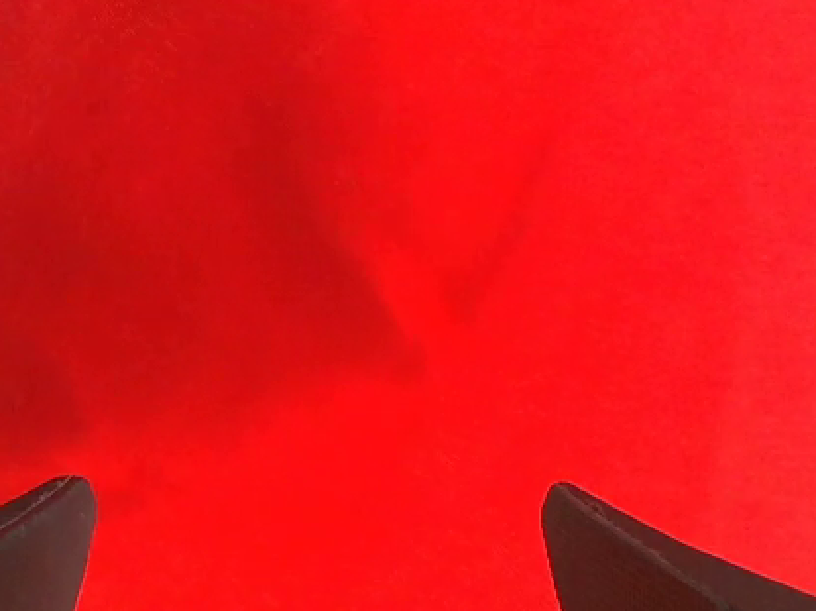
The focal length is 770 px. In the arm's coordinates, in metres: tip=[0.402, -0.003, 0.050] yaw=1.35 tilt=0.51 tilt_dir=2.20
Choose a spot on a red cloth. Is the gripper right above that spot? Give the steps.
Red cloth: at (331, 240)
Where the gripper would land: (268, 426)
Error right in the image ~ 0.013 m
Error up in the image ~ 0.042 m
Image right, in the arm's axes = (cos(yaw), sin(yaw)) = (cos(1.35), sin(1.35)) = (0.219, 0.976)
Image up, in the arm's axes = (-sin(yaw), cos(yaw)) = (-0.976, 0.219)
Move = error right * image right + error up * image up = 0.013 * (0.219, 0.976) + 0.042 * (-0.976, 0.219) = (-0.038, 0.022) m
Target = tip + move = (0.402, -0.003) + (-0.038, 0.022) = (0.364, 0.019) m
Length of the move = sqrt((-0.038)**2 + 0.022**2) = 0.044 m
Lined up (within 0.02 m)? 0.044 >= 0.02, so no
